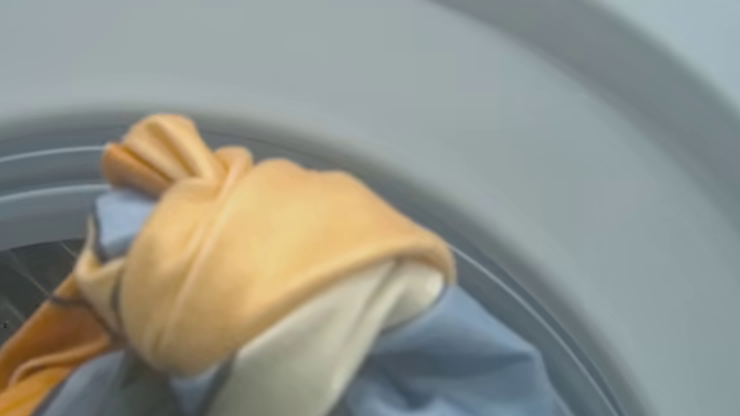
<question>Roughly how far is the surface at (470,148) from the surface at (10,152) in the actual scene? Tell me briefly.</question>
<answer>118 mm or so.</answer>
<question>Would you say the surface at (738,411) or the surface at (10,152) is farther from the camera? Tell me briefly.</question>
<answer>The surface at (738,411), I'd say.</answer>
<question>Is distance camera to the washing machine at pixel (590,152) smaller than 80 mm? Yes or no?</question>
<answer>no</answer>
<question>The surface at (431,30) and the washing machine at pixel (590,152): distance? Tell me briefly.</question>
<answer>Roughly 50 mm.</answer>
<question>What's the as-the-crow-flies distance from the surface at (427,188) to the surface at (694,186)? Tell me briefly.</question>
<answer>Looks like 67 mm.</answer>
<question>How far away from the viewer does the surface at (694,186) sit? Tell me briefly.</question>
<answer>182 mm from the camera.</answer>
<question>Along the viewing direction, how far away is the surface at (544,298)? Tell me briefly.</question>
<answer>Looks like 178 mm.</answer>
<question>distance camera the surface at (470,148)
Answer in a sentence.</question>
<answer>It's roughly 174 mm from the lens.</answer>
